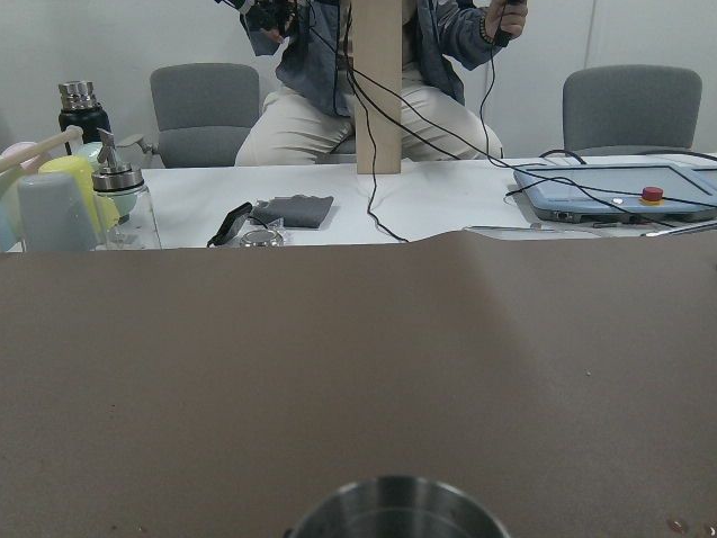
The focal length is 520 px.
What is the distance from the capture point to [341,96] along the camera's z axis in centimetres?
135.3

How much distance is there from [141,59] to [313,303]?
84.37 inches

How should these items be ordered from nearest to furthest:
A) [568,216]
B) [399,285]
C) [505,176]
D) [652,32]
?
[399,285] → [568,216] → [505,176] → [652,32]

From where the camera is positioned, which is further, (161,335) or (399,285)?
(399,285)

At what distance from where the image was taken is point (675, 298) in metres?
0.411

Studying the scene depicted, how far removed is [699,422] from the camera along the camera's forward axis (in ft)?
0.953

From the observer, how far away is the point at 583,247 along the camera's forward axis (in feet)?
1.646

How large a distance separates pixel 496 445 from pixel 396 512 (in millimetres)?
69

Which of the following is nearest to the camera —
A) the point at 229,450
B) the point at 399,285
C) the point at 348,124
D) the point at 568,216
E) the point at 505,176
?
the point at 229,450

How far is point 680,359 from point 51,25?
2.505 meters

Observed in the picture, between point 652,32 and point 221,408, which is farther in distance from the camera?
point 652,32

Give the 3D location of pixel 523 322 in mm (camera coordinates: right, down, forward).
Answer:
(122, 39, 386)

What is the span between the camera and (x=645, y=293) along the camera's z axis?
0.419 m

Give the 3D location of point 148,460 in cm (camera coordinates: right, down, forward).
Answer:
(-11.2, 10.2, 27.8)

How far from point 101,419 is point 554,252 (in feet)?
1.296

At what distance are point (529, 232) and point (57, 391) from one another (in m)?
0.571

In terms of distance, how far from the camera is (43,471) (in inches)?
10.75

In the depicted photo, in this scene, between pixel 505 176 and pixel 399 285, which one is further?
pixel 505 176

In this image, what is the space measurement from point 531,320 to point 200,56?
7.042 feet

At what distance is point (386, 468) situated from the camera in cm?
26.9

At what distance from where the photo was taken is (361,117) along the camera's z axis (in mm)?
1041

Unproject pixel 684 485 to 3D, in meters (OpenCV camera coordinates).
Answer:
(0.159, 0.106, 0.253)

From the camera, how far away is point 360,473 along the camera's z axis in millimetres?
267
